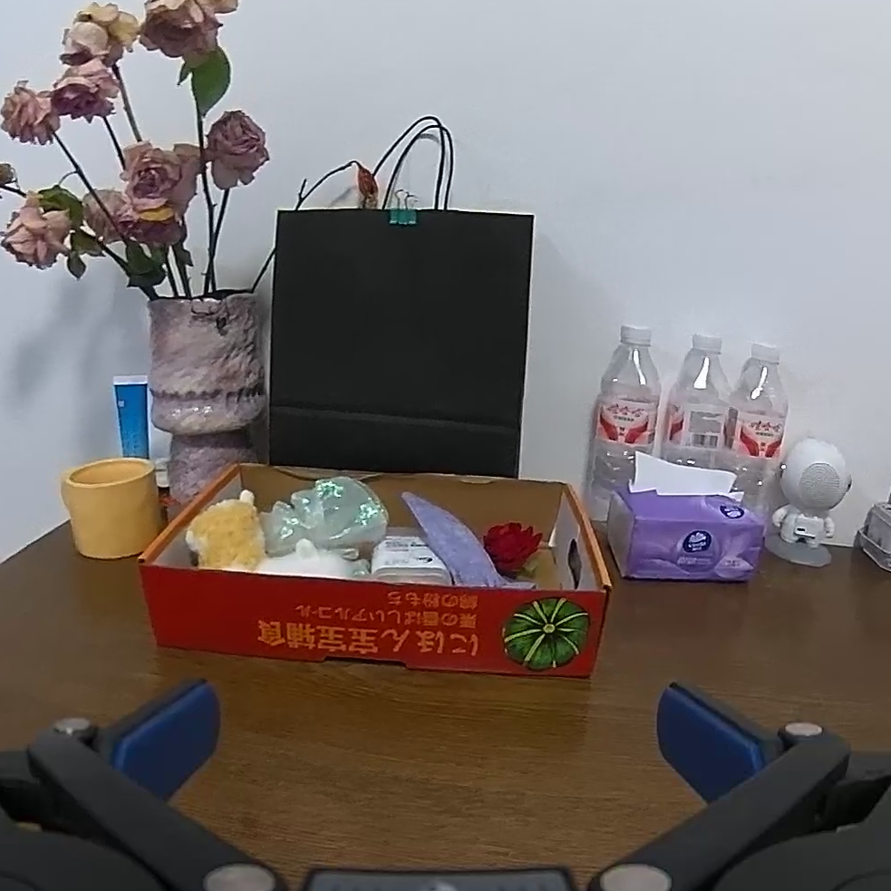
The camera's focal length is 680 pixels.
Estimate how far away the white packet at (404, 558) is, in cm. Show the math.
Actual size ≈ 5.5 cm
Edge pixels: (371, 557), (440, 560)
Apparent size = √((440 - 371)² + (560 - 557)²) = 69 px
Distance from the camera = focal length · actual size / apparent size = 680 · 5.5 / 69 = 54.2 cm
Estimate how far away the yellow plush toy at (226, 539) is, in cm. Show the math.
Actual size ≈ 5.8 cm
Edge pixels: (190, 554), (262, 525)
Apparent size = √((262 - 190)² + (554 - 525)²) = 78 px
Distance from the camera = focal length · actual size / apparent size = 680 · 5.8 / 78 = 50.6 cm
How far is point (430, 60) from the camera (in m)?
0.613
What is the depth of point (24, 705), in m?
0.385
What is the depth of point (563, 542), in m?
0.610
